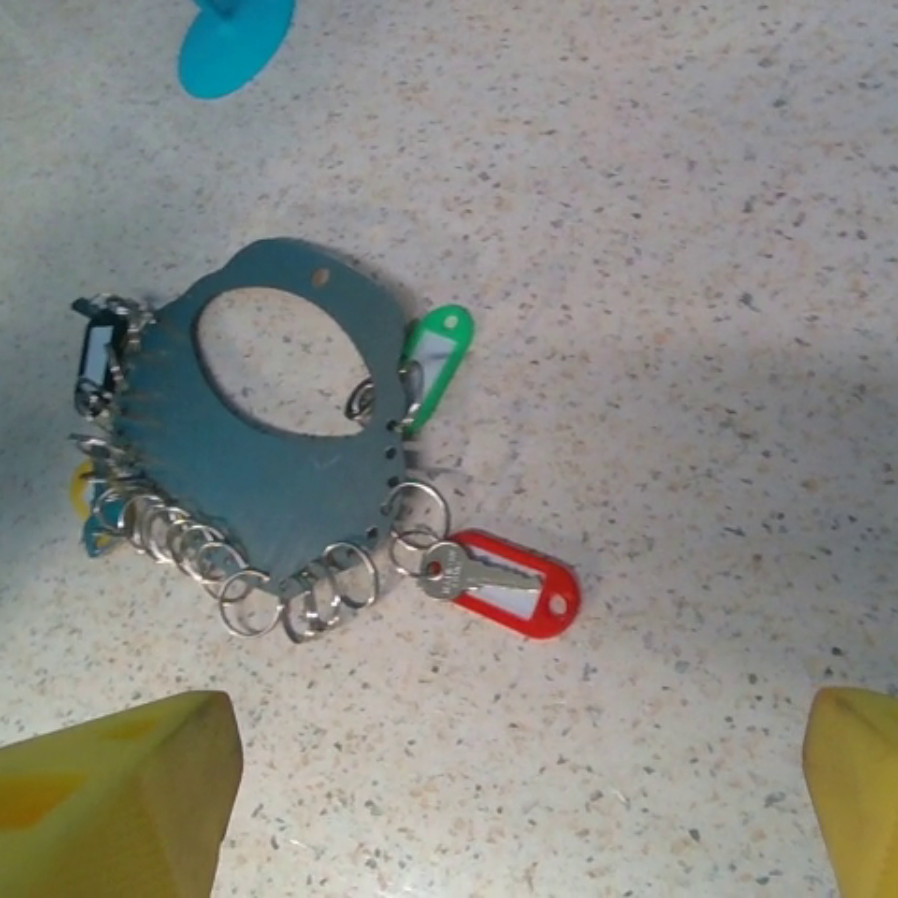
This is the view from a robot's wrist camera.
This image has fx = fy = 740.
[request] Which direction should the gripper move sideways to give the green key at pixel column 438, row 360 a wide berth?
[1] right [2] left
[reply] [1]
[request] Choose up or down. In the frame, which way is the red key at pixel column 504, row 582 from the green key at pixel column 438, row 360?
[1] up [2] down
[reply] [2]
